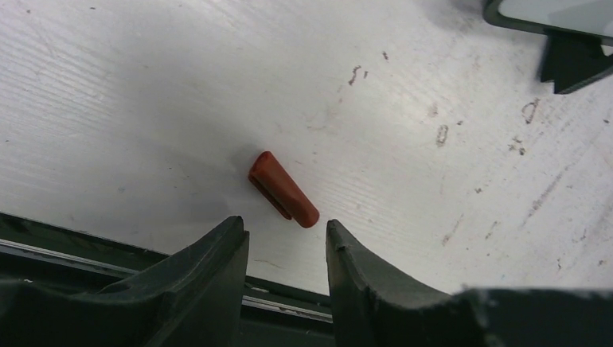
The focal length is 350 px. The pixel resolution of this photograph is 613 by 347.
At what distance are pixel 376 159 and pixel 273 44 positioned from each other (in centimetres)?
7.4

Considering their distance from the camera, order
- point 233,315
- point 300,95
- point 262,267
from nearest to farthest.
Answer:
point 233,315, point 300,95, point 262,267

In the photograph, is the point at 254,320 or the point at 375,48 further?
the point at 254,320

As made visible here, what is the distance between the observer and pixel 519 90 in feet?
0.61

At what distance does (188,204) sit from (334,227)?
64 mm

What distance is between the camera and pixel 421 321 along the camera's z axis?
41mm

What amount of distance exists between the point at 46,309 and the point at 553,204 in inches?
11.28

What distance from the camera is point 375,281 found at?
0.08m

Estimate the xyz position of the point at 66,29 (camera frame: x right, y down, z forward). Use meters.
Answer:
(-0.076, -0.046, 0.108)

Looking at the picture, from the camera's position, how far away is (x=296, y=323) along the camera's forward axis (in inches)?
7.80

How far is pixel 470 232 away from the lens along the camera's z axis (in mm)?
221

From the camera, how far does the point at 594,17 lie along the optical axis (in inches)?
5.53

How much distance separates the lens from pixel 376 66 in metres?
0.15

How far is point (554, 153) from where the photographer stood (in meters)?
0.22

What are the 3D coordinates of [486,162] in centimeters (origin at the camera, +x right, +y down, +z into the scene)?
(10.3, -0.6, 20.0)

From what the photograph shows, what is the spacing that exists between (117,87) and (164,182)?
0.04m

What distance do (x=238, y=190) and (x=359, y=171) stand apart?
6.0cm

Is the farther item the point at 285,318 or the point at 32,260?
the point at 285,318

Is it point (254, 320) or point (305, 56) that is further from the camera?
point (254, 320)

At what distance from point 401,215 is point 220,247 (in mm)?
120

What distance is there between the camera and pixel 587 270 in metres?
0.30

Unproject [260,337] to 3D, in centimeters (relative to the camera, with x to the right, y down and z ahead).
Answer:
(-2.6, 9.3, 19.1)

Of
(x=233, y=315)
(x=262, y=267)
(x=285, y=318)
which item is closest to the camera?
(x=233, y=315)
